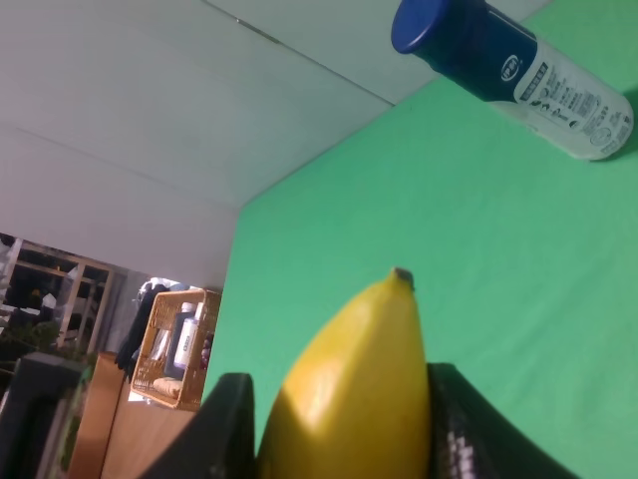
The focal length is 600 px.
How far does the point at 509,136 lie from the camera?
1.651 ft

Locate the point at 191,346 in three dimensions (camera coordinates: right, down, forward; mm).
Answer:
(-249, 205, 1196)

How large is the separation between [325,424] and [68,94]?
27.30 inches

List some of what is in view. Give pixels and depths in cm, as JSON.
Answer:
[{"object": "blue-capped white bottle", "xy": [518, 76], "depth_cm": 35.7}]

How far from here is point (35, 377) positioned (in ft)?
0.593

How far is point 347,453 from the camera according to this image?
0.092 metres

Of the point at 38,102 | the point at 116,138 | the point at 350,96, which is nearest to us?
the point at 350,96

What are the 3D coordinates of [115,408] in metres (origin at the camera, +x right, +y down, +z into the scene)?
(-0.924, 0.754, 2.773)

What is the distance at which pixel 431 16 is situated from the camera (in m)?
0.332

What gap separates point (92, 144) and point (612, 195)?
0.626 metres

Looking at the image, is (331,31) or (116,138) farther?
(116,138)

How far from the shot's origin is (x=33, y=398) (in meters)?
0.179

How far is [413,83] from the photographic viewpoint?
2.063ft

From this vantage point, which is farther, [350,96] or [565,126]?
[350,96]

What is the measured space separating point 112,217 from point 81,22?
0.427m

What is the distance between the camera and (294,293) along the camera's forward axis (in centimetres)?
72.2

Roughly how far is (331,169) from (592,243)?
39.3cm

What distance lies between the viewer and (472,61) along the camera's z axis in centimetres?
34.6
